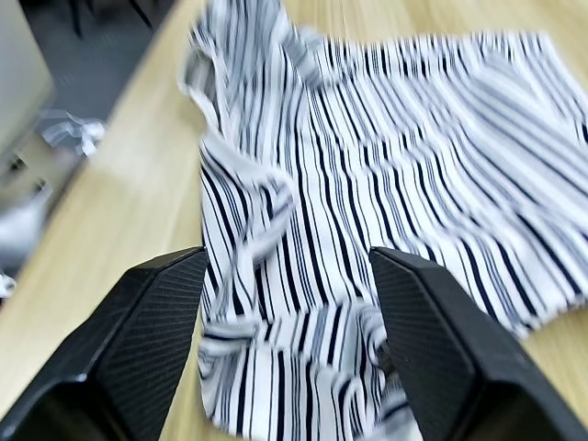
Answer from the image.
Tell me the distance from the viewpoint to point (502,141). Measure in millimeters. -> 224mm
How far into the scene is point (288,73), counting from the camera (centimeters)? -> 25.8cm
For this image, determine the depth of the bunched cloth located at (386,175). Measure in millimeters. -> 212mm
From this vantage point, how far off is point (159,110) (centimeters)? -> 27.1cm
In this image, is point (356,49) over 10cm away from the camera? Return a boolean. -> true
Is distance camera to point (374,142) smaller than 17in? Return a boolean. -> true
